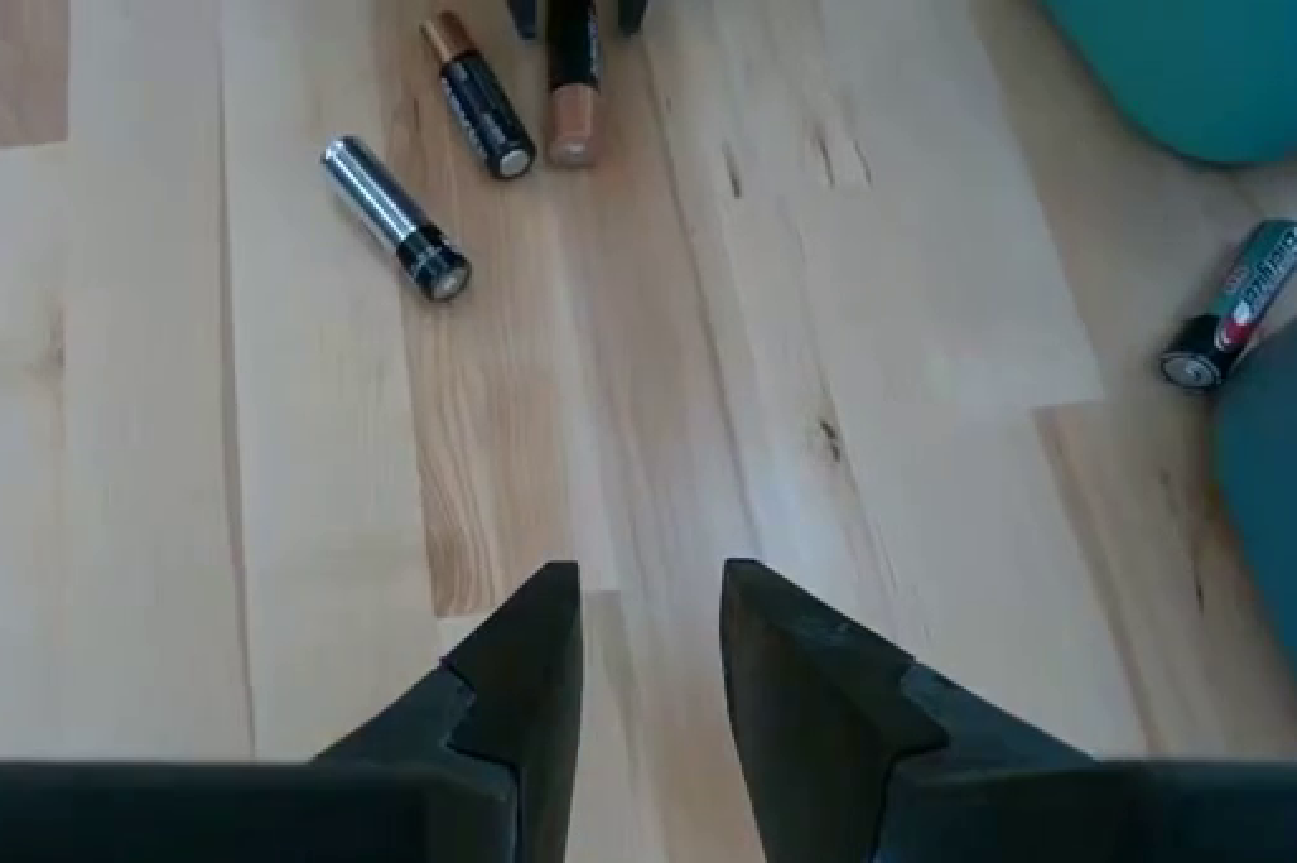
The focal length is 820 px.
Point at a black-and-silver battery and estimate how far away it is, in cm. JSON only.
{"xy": [437, 266], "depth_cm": 20.2}
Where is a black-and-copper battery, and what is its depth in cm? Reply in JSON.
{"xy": [1204, 352], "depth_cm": 19.7}
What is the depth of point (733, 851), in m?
0.18
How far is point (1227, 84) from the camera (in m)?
0.20
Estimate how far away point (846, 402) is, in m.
0.20
